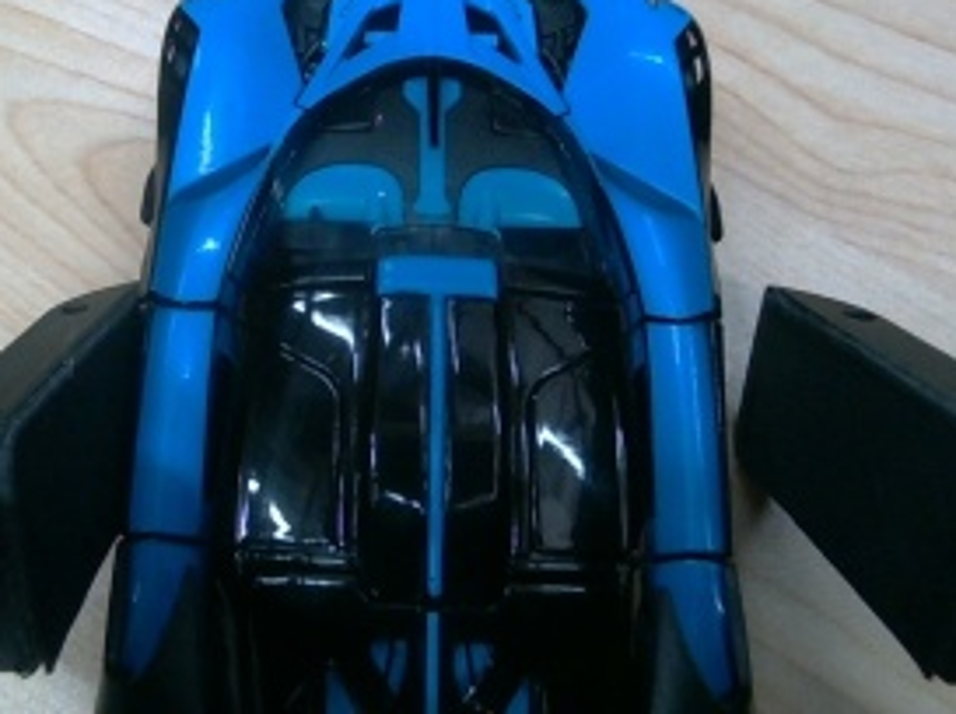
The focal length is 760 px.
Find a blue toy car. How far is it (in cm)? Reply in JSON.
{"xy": [428, 540], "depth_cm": 6.7}
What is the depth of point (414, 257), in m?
0.074
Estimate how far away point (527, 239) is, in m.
0.077
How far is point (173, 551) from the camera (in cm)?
6.9
